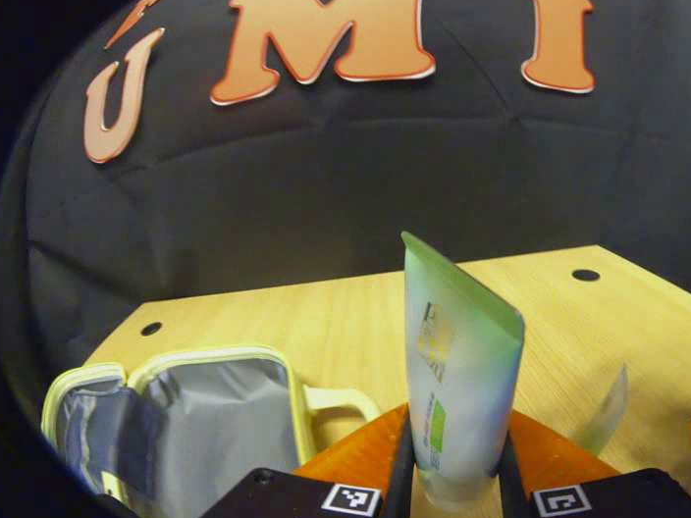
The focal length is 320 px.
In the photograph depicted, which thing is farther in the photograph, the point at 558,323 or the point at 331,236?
the point at 331,236

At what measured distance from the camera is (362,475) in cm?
8.0

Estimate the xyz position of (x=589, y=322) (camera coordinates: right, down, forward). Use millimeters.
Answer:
(328, 102, 328)

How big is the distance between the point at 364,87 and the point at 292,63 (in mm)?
139

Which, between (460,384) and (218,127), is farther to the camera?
(218,127)

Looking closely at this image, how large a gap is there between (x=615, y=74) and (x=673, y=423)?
69.1 centimetres

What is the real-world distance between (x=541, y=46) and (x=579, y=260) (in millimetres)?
501

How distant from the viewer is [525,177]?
493 millimetres

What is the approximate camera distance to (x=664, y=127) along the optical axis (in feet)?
1.182

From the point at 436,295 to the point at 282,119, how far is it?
513mm

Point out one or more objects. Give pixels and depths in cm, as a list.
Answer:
- open suitcase [223, 422]: 28.9 cm
- green-topped tube [458, 373]: 7.4 cm

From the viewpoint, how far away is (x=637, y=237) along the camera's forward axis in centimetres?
50.1

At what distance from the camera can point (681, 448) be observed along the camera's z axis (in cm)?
10.1

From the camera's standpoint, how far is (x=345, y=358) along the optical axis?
40.1 centimetres

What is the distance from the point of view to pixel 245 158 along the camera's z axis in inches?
20.77

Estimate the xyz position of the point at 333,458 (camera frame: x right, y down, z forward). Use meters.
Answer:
(-0.012, 0.078, 0.091)

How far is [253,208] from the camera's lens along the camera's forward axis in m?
0.576

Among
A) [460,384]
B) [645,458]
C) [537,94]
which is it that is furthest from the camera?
[537,94]
